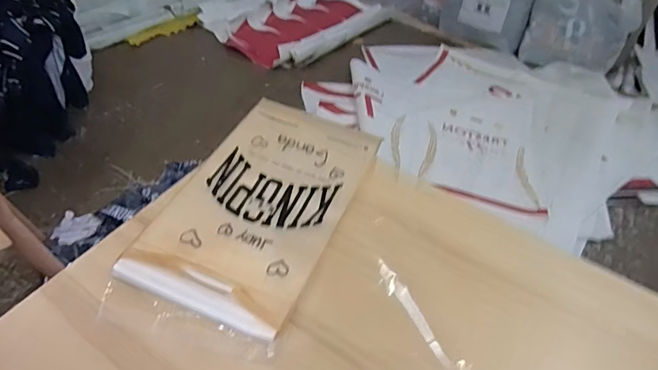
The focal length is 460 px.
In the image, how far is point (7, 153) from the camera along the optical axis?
1481mm

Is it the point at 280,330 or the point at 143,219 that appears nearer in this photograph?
the point at 280,330

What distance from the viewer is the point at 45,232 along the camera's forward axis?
141.1 centimetres

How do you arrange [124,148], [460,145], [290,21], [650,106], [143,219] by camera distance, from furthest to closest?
[290,21]
[650,106]
[460,145]
[124,148]
[143,219]

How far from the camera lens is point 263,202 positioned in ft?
2.190

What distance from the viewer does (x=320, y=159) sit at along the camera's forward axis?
735 millimetres

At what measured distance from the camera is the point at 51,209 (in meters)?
1.468

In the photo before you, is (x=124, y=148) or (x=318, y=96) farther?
(x=318, y=96)

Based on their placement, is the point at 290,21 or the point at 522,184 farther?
the point at 290,21

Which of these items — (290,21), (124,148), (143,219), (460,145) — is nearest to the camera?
(143,219)

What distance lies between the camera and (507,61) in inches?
102.50

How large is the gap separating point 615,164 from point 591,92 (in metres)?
0.553

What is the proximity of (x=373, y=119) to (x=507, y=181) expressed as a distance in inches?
24.41

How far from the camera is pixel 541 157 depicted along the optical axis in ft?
6.644

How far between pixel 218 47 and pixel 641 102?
7.362ft

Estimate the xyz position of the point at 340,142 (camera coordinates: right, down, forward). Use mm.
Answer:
(19, -71, 765)

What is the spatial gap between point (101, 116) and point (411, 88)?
141.6 cm

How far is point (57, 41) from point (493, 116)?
73.30 inches

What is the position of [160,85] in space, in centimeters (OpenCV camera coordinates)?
(-74.9, -44.4, 202.3)

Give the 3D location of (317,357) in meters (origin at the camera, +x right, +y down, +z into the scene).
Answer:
(-0.013, 0.195, 0.513)

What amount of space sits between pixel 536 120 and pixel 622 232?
72.0 cm

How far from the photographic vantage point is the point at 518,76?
247.8 cm

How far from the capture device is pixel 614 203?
6.097 feet
